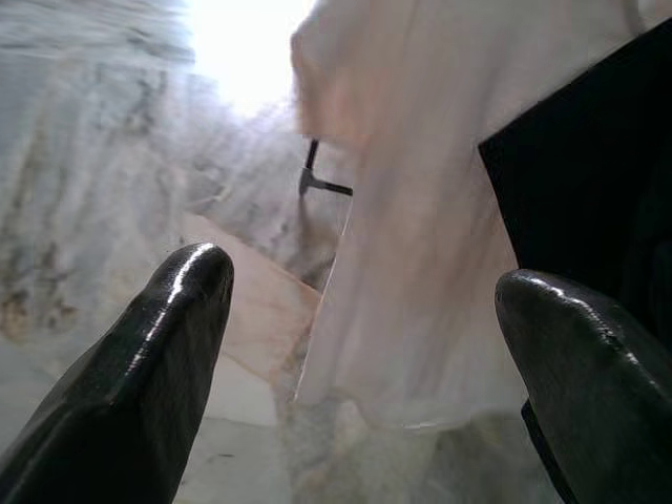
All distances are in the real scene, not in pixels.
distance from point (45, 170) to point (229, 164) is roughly 14.9 inches
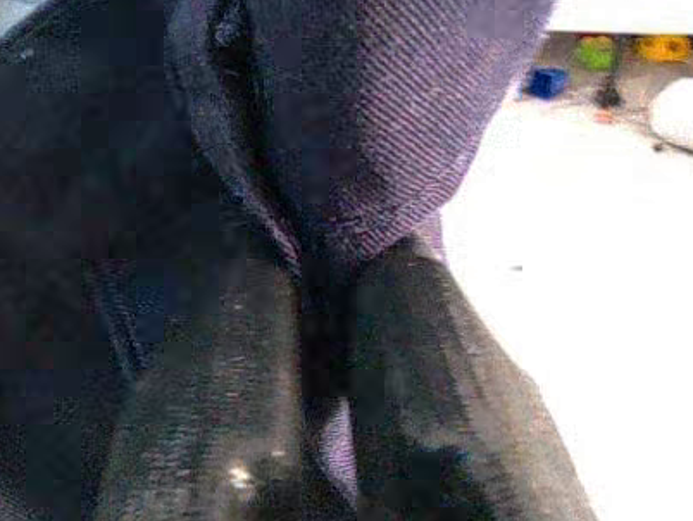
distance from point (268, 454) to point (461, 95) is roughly 1.6 inches
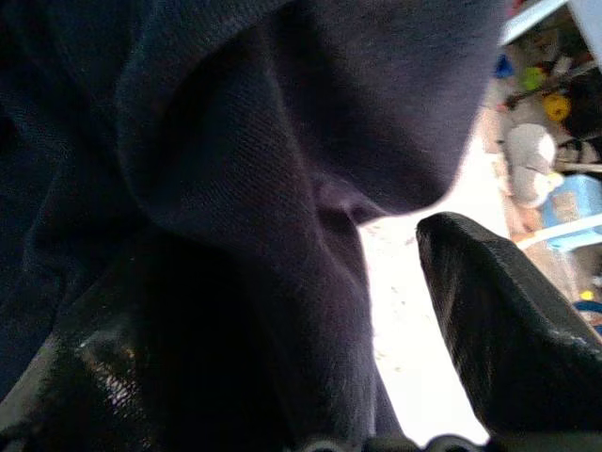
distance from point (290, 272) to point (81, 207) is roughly 2.0 inches
